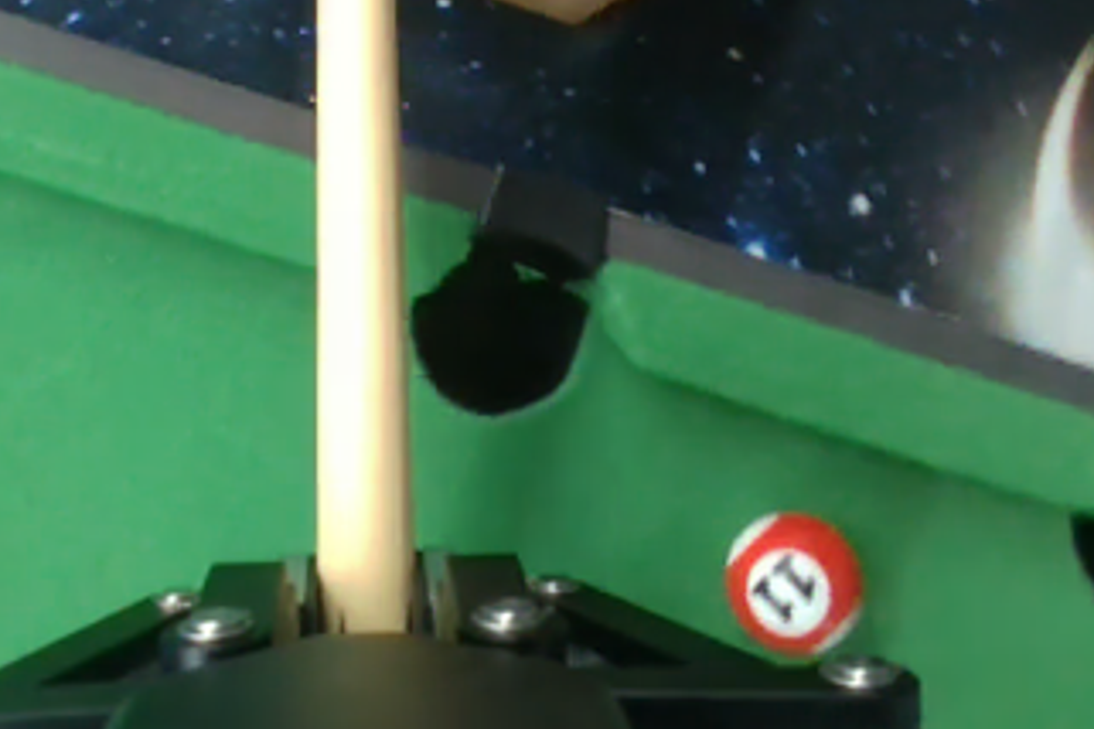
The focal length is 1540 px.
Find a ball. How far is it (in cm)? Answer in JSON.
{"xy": [795, 580], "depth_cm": 28.2}
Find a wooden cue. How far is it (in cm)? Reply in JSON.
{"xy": [362, 430], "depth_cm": 17.1}
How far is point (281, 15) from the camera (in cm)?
35.3
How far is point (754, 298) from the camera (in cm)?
29.1
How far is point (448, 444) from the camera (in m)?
0.298
